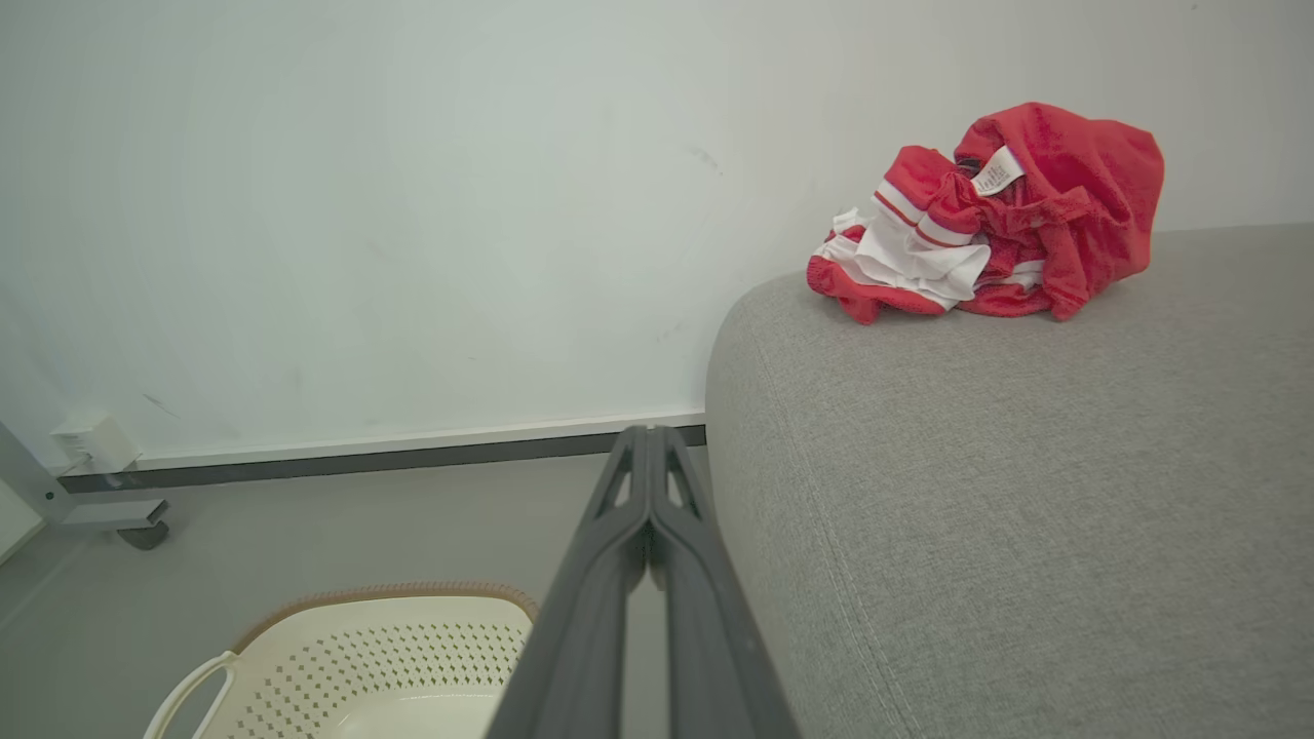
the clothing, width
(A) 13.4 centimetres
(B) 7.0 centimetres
A
